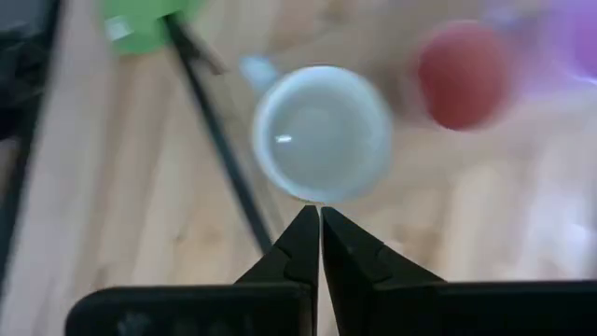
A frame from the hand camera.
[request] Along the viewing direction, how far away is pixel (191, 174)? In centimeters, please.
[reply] about 36.1 centimetres
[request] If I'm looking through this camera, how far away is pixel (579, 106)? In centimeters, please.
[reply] about 37.2 centimetres
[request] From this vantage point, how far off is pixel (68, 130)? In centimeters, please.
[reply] about 35.4 centimetres
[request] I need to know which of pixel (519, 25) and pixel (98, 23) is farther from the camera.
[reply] pixel (98, 23)
